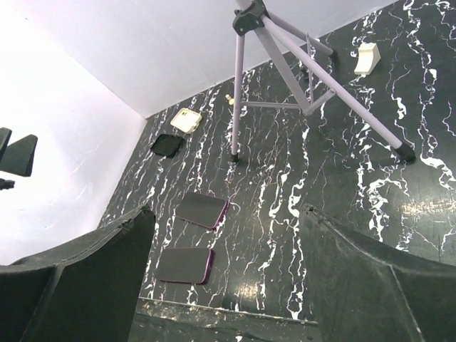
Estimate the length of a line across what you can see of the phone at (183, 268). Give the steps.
Real span ≈ 7.3 cm
Opposite edges: (183, 282), (185, 248)
Apparent span = √((185 − 183)² + (282 − 248)²) = 34 px
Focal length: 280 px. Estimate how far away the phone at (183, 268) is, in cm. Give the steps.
Depth = focal length × real span / apparent span = 280 × 7.3 / 34 = 60.1 cm
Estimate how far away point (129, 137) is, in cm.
114.7
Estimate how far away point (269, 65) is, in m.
0.83
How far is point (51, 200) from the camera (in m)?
0.88
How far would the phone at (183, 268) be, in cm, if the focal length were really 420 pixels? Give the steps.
Depth = focal length × real span / apparent span = 420 × 7.3 / 34 = 90.2 cm
